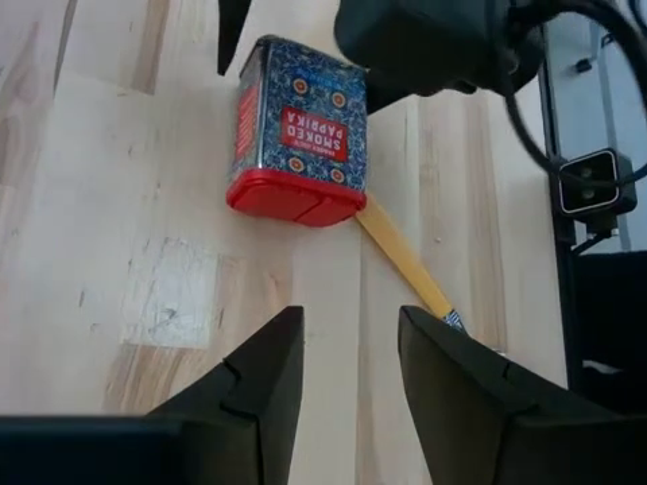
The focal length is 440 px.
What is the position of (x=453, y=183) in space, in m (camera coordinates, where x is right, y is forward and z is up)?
(0.094, 0.319, 0.043)

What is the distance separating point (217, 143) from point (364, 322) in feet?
0.435

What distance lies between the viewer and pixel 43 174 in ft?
0.643

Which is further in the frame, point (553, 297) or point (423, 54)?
point (553, 297)

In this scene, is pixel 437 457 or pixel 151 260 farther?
pixel 151 260

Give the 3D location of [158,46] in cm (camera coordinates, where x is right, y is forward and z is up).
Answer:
(-9.0, 23.6, 10.7)

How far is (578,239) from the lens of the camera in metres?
0.363

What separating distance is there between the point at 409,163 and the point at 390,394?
152 mm

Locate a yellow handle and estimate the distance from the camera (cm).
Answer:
(403, 263), 27.5 cm

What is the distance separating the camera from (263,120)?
8.11 inches

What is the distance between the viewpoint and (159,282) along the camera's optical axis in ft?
0.688

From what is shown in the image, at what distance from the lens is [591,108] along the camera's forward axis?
2060 millimetres

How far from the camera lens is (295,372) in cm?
8.5

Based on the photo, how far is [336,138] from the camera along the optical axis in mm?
224

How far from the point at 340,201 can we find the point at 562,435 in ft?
0.576

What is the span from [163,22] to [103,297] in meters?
0.154

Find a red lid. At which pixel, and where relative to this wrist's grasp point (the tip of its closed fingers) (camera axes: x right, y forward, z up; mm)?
(294,202), offset (-23, 110, 40)

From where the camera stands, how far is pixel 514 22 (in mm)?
146

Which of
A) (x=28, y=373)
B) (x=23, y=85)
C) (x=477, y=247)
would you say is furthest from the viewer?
(x=477, y=247)
